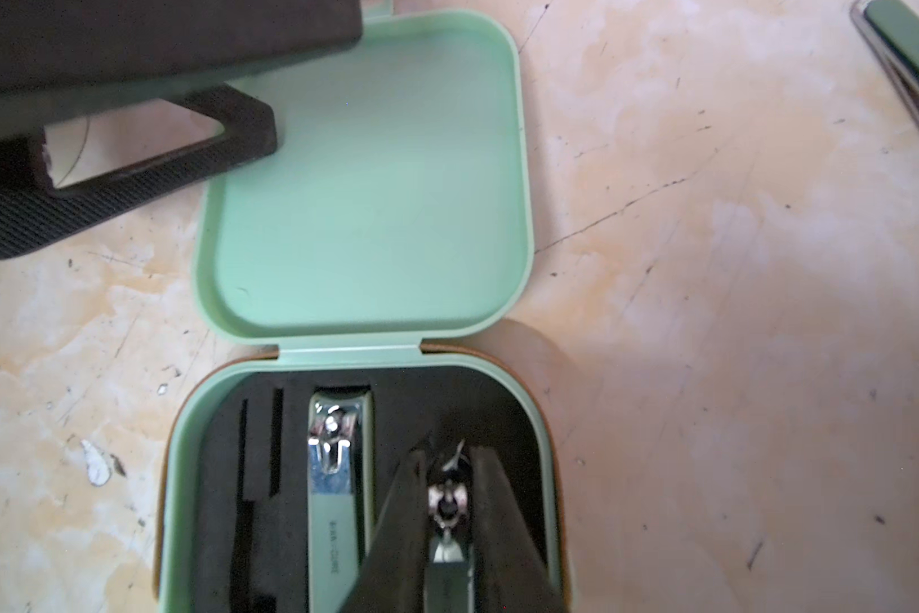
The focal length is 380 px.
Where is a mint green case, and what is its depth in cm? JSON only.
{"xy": [365, 245], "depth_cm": 13.0}
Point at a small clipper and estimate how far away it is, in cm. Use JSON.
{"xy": [339, 423], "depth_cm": 11.1}
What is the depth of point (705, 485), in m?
0.108
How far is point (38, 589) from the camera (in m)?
0.127
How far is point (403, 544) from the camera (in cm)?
7.0
